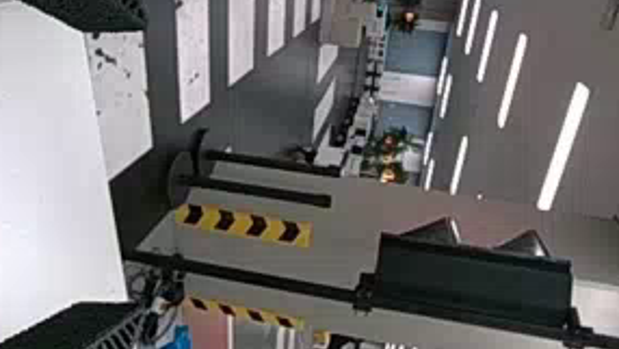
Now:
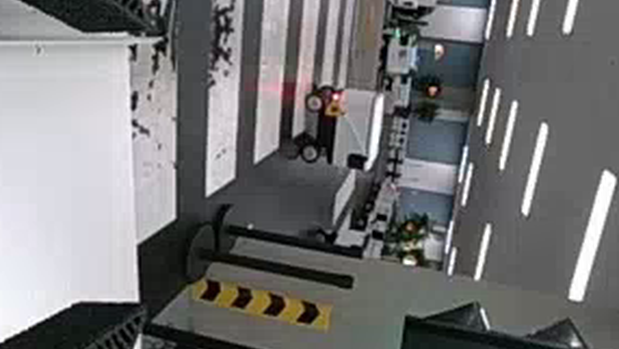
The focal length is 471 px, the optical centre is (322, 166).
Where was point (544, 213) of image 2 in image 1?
[519, 125]
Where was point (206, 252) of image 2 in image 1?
[186, 178]
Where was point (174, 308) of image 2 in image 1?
[158, 234]
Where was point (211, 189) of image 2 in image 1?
[185, 115]
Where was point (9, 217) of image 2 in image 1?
out of view
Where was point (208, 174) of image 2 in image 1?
[182, 100]
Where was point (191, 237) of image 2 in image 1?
[169, 164]
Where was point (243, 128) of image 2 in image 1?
[215, 51]
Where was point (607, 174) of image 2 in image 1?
[580, 87]
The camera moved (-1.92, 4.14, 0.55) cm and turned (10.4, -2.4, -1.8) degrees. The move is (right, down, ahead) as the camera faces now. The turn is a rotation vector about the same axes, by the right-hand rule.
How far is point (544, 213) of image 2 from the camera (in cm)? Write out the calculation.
Same point in image 1: (519, 125)
Lens distortion: small
With the camera's turn undone = (519, 125) rotated by (-10.4, 2.4, 1.8) degrees = (543, 217)
Parallax in y = 217 − 213 = 4 px, too small to triangulate
Depth ≈ 557.8 cm
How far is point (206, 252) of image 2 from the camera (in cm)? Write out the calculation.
Same point in image 1: (186, 178)
Lens distortion: small
With the camera's turn undone = (186, 178) rotated by (-10.4, 2.4, 1.8) degrees = (203, 260)
Parallax in y = 260 − 252 = 8 px, too small to triangulate
Depth ≈ 259.0 cm
